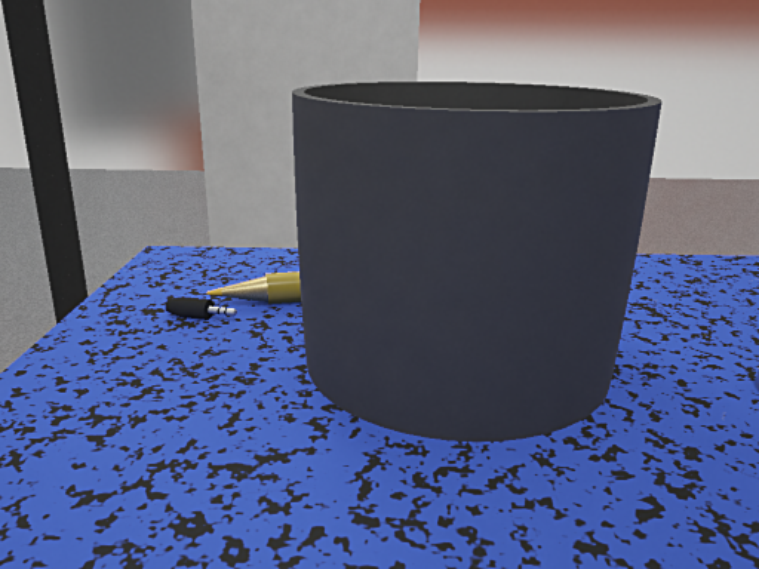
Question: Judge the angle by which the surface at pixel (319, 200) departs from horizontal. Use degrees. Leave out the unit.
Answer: 89

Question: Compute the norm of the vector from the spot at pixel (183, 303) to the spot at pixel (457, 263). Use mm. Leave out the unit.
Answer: 165

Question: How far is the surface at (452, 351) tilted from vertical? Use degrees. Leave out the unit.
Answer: 2

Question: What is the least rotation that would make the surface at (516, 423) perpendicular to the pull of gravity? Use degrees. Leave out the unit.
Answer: 87

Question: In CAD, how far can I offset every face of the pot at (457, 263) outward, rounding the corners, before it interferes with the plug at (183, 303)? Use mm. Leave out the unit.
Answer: 43

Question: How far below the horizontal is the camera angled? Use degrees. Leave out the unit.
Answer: 21

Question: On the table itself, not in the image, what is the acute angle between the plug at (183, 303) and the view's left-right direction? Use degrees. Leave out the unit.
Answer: 13

